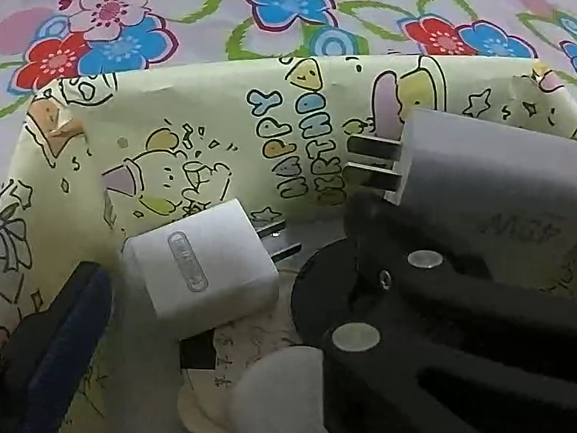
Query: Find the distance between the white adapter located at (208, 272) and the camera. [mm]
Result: Approx. 156 millimetres
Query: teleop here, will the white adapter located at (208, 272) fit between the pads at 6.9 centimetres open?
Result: Yes
